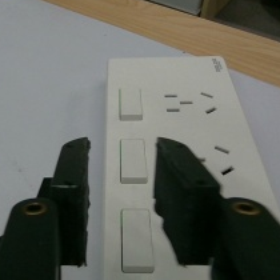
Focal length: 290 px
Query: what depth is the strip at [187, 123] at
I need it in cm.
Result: 17.9 centimetres.
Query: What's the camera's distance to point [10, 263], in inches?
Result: 2.1 inches.
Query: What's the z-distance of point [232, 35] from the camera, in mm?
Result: 323 millimetres.
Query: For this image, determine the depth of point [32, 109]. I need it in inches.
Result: 8.4 inches.
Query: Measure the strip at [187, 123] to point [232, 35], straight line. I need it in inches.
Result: 7.4 inches.
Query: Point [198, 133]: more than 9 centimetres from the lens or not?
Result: Yes.
